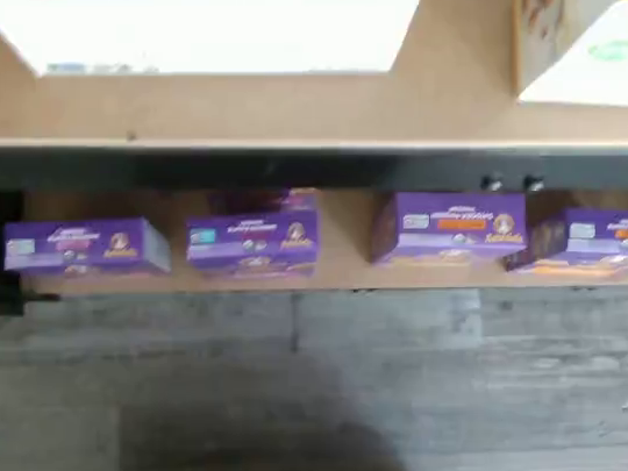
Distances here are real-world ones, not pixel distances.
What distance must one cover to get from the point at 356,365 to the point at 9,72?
2.590 feet

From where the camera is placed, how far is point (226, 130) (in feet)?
0.948

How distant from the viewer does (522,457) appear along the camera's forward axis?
1000mm

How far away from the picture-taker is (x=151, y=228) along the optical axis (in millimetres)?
799

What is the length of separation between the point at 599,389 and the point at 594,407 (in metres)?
0.028

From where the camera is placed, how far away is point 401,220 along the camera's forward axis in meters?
0.755

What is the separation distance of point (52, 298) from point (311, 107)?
80.8 cm

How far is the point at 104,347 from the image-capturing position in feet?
3.293

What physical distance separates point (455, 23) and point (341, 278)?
2.217 ft

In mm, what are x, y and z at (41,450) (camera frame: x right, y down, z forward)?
(-379, 298, 977)

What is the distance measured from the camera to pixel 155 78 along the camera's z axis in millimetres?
291

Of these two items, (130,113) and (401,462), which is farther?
(401,462)

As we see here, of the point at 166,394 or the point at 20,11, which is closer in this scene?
the point at 20,11

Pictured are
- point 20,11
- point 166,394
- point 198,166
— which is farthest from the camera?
point 166,394

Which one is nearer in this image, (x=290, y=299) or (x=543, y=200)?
(x=543, y=200)

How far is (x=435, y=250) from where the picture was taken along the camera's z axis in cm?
78.8

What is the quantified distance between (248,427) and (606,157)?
0.773 meters

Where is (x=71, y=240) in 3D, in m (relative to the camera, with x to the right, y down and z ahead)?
(-0.253, 0.005, 0.734)

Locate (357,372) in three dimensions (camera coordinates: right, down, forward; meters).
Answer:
(0.063, 0.198, 1.010)

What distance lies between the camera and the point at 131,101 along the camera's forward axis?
28.9 centimetres

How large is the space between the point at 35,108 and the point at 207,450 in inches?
30.88

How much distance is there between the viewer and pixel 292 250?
0.748m

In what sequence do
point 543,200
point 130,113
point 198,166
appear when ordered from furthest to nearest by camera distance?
point 543,200, point 198,166, point 130,113
